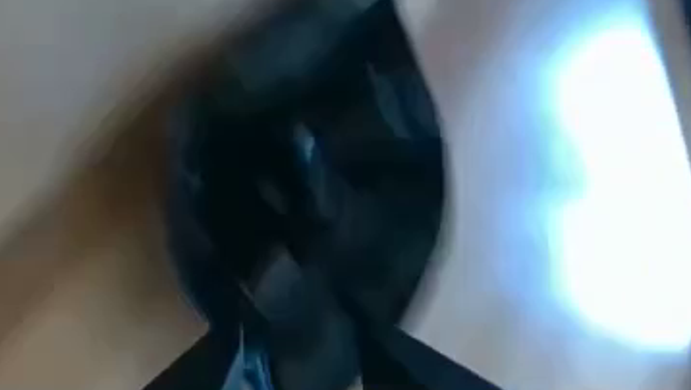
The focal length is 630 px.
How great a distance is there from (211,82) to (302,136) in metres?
0.02

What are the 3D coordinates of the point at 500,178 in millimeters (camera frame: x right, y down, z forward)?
(56, -6, 244)

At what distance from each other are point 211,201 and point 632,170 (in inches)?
11.17

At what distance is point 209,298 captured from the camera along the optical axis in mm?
123

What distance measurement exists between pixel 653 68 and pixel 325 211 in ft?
0.98

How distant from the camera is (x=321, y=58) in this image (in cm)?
14.4

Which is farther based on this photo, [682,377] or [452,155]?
[682,377]

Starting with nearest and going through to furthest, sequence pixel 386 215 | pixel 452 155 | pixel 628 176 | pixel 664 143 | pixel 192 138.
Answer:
pixel 192 138 → pixel 386 215 → pixel 452 155 → pixel 628 176 → pixel 664 143

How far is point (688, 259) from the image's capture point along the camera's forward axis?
422 mm

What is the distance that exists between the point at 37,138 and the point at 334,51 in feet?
0.23

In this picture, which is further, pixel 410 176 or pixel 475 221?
pixel 475 221

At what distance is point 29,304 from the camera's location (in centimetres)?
10.8

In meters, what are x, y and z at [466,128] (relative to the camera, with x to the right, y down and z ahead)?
(0.040, -0.023, 0.226)

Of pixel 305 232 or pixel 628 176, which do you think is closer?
pixel 305 232

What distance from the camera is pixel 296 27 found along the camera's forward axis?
5.69 inches

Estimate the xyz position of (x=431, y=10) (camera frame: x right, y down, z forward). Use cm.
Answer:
(2.6, -5.8, 21.0)

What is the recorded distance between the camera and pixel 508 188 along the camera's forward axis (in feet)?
0.81

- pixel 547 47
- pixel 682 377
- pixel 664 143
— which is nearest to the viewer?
pixel 547 47

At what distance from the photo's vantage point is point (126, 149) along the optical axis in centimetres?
12.5

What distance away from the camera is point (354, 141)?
0.14 m

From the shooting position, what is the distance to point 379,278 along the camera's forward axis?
5.67 inches

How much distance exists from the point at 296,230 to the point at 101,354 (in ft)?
0.16
